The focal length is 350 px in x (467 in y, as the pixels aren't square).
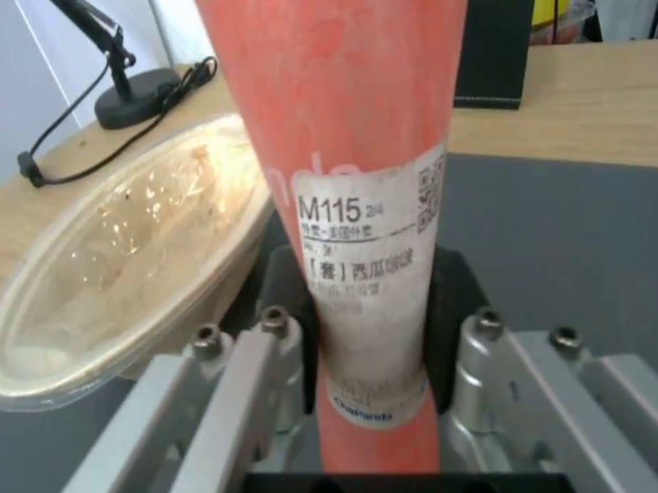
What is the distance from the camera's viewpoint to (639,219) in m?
0.236

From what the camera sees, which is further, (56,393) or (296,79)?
(56,393)

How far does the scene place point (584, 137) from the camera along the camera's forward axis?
0.309 m

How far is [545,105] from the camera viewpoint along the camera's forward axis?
1.168ft

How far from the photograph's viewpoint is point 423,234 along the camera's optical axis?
0.274ft

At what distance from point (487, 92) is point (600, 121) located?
0.347 feet

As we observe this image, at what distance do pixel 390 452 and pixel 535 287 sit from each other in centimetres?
15.5

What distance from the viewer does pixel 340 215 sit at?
0.249 ft

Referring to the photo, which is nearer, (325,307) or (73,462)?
(325,307)

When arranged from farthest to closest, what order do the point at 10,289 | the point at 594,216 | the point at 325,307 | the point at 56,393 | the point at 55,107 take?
the point at 55,107
the point at 594,216
the point at 10,289
the point at 56,393
the point at 325,307

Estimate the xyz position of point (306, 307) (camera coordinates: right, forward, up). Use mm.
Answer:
(-6, 94, -12)

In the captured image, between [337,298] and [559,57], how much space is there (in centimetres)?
47.7

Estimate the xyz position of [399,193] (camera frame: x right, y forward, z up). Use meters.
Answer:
(0.015, 0.074, 0.009)

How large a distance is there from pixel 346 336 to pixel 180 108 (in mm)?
558

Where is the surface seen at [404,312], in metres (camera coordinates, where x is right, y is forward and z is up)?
(0.020, 0.093, -0.013)

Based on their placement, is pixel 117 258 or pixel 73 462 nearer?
pixel 73 462

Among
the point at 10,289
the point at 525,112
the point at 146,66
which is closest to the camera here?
the point at 10,289

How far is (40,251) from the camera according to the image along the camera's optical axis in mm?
221

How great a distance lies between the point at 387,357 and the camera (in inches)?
3.90

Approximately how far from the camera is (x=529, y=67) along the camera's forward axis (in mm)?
420

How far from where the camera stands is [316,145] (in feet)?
0.224

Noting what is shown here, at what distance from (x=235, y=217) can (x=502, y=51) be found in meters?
0.293

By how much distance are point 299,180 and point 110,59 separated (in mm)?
643
